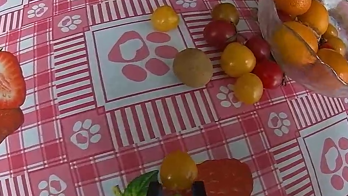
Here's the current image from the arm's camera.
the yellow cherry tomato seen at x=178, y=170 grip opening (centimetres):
2
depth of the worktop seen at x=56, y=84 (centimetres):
14
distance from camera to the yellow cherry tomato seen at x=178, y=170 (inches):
5
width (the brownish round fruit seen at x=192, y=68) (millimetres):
26
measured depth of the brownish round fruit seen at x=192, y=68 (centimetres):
13
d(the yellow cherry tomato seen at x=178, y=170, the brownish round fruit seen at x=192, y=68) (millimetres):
61
